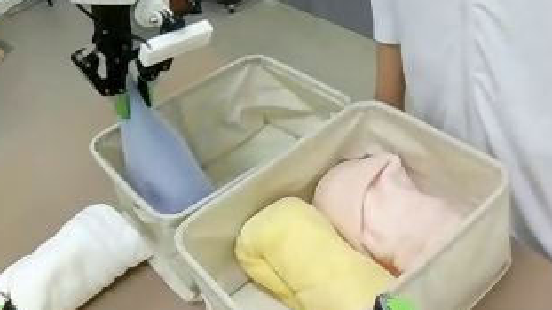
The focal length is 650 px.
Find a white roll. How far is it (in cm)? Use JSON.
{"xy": [63, 271], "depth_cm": 74.6}
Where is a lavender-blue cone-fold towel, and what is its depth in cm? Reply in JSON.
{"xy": [162, 160], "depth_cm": 77.7}
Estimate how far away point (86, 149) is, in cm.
106.4
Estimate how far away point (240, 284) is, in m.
0.73
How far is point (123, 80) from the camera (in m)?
0.73
